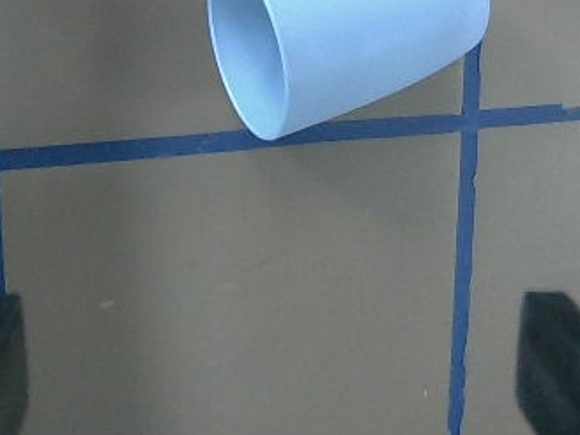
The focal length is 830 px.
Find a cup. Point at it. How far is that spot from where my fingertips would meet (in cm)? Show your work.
Where the fingertips would meet: at (270, 314), depth ≈ 15.9 cm
Cup: at (324, 27), depth ≈ 31.8 cm
Ahead = object depth − fingertip depth = 31.8 − 15.9 = 15.9 cm
Right of the fingertips ≈ 3.2 cm
Down from the fingertips ≈ -7.2 cm
Distance = √(ahead² + right² + down²) = √(15.9² + 3.2² + (-7.2)²) = 17.7 cm
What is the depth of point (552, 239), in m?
0.451
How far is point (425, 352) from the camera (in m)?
0.445
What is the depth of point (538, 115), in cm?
43.4
